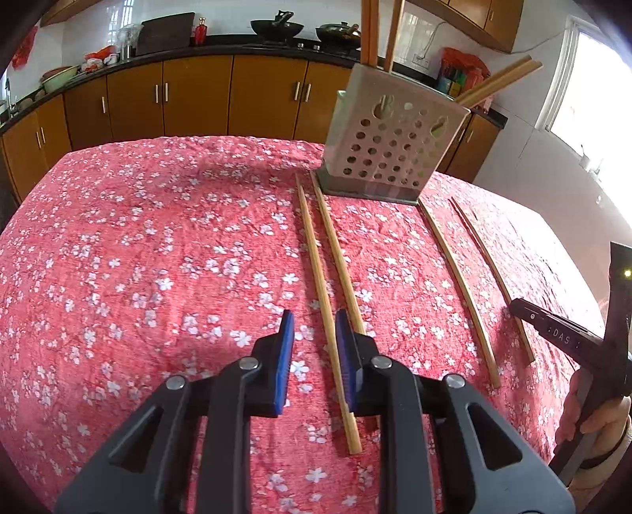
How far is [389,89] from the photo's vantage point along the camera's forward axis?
166 mm

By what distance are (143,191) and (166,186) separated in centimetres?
2.7

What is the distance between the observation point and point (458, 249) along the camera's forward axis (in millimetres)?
249

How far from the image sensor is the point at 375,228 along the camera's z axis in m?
0.24

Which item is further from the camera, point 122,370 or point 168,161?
point 168,161

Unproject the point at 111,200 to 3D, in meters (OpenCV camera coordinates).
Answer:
(-0.217, -0.062, 0.186)

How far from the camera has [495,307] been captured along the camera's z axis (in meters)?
0.20

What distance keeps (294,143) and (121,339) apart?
12.72 inches

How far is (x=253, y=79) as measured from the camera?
952 mm

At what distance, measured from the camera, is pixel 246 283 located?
16.4 cm

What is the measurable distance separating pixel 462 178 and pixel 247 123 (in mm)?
1661

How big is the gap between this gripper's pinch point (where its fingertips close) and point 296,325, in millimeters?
26

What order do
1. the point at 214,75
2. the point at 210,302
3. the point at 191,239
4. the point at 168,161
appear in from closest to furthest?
1. the point at 210,302
2. the point at 191,239
3. the point at 168,161
4. the point at 214,75

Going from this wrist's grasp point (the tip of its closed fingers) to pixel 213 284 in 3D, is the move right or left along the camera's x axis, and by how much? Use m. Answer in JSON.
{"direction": "left", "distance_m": 0.070}

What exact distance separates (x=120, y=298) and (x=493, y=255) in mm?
405

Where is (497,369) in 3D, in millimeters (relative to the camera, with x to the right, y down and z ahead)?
(160, 97, 152)

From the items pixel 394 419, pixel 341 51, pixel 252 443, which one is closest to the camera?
pixel 394 419

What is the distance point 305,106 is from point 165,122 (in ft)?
2.59

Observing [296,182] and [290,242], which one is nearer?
[290,242]

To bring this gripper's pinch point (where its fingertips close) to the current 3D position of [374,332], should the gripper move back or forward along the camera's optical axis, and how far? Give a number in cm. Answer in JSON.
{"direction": "forward", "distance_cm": 2.9}

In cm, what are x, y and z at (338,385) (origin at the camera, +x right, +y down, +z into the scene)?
(1.4, 7.6, 13.1)

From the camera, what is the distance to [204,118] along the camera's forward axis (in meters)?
1.05

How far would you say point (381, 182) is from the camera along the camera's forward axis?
0.840ft

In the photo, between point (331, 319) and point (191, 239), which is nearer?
point (331, 319)

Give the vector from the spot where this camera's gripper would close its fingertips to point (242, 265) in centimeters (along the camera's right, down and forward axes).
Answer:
(-5.3, -2.9, 4.3)

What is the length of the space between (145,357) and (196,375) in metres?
0.04

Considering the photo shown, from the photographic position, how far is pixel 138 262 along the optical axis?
0.15 metres
